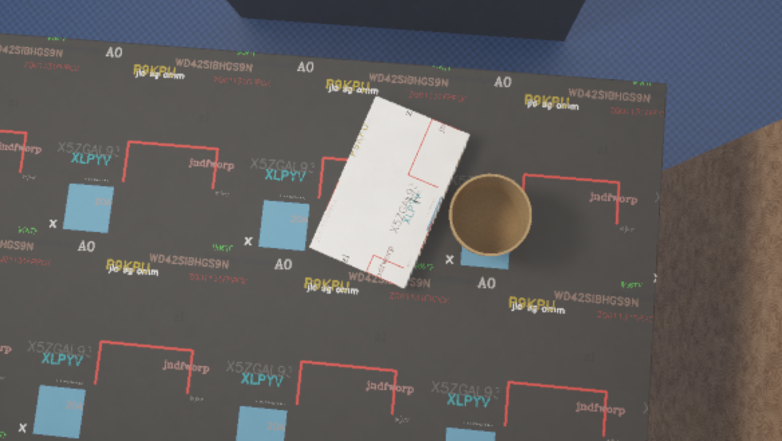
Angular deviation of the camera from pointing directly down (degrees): 7
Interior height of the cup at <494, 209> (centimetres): 7.5
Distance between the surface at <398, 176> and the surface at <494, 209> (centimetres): 11.5
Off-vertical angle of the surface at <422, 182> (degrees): 90
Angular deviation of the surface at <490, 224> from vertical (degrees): 90
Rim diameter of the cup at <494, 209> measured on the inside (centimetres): 7.8
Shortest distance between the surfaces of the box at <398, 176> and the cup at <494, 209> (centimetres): 1.3
